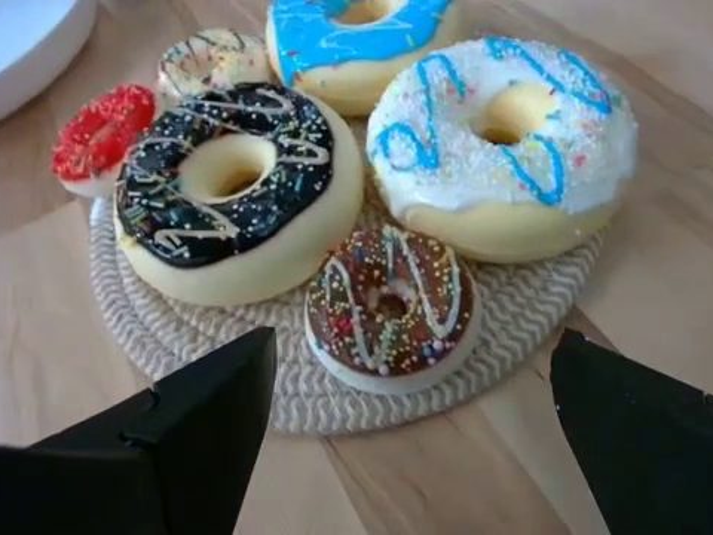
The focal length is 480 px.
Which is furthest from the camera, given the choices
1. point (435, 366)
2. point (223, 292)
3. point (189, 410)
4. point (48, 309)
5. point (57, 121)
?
point (57, 121)

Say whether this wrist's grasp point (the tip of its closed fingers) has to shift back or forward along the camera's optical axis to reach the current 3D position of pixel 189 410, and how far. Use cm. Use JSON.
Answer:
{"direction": "back", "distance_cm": 4.1}

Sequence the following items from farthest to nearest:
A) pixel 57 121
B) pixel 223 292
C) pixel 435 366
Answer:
pixel 57 121, pixel 223 292, pixel 435 366

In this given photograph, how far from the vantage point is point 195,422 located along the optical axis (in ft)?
0.224

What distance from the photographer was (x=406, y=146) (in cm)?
13.6

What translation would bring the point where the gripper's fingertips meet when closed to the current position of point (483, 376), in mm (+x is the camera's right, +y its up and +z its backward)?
(20, -10, -21)

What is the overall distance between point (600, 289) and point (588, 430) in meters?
0.071

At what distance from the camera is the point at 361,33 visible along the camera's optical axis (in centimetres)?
17.3

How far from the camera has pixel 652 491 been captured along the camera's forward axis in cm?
7.1

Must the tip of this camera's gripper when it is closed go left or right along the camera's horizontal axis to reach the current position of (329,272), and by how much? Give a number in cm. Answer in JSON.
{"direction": "left", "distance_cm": 2.2}

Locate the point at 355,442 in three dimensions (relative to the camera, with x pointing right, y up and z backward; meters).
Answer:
(0.000, -0.048, -0.133)

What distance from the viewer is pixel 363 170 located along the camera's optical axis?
16.2 centimetres

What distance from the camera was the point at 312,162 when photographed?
0.142 m

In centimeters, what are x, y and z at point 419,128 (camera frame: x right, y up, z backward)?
(1.8, 4.0, -13.9)

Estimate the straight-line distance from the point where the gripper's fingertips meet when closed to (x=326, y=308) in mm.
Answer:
30

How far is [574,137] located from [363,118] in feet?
0.268

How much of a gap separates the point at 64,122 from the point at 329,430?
0.209 m

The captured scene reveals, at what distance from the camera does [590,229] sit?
0.428 ft

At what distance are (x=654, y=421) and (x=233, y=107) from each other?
0.478 ft

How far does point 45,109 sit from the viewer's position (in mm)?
249

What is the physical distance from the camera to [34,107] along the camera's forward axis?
250mm

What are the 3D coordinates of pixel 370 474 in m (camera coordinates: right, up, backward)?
(0.004, -0.056, -0.128)

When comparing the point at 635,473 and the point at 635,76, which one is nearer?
the point at 635,473

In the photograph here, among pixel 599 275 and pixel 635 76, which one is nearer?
pixel 599 275

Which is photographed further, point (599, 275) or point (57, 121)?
point (57, 121)

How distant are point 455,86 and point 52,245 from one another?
16.6 cm

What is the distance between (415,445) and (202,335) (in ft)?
0.238
